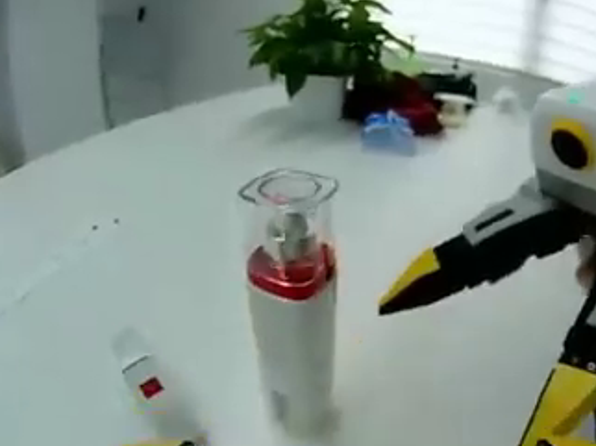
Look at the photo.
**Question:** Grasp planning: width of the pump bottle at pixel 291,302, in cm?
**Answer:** 4.3

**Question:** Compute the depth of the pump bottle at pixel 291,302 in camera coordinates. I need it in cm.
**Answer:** 18.0

